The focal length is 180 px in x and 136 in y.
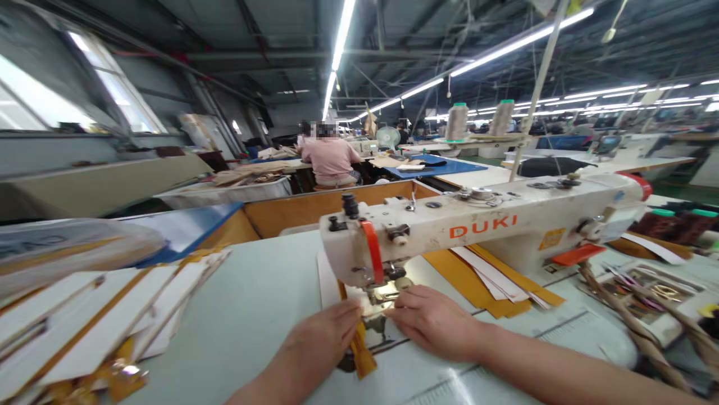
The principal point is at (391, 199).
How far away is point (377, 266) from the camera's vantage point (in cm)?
17.4

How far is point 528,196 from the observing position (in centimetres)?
26.5

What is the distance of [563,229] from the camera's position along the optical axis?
0.985ft

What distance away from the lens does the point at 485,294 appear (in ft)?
0.98

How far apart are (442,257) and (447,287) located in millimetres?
78

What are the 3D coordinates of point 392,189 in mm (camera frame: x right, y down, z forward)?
(7, -80, 1073)

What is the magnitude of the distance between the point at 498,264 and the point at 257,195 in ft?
4.79

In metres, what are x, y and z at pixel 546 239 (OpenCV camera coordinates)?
(0.260, 0.088, 0.301)

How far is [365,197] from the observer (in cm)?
104.1

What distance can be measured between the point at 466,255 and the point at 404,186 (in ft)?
2.52

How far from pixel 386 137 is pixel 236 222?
1994mm

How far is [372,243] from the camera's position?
0.16 meters

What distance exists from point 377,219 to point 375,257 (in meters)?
0.06

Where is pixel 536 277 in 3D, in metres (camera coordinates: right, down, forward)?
(0.275, 0.197, 0.342)

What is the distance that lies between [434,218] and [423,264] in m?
0.23

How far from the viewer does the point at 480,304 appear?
0.950ft

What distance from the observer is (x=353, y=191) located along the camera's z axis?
3.348 feet

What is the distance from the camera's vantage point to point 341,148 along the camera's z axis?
1.50 m
